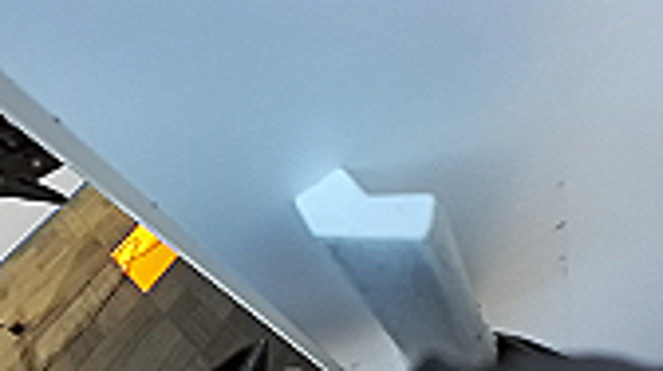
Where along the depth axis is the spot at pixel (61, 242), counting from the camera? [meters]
2.69
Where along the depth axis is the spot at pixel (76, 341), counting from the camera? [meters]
1.82
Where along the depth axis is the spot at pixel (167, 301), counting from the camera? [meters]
1.71
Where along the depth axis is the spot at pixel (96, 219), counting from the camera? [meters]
2.68
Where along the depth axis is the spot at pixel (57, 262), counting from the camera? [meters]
2.50
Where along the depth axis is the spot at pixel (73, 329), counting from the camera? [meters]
1.90
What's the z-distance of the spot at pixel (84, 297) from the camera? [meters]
2.05
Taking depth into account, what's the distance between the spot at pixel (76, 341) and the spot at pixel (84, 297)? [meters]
0.30
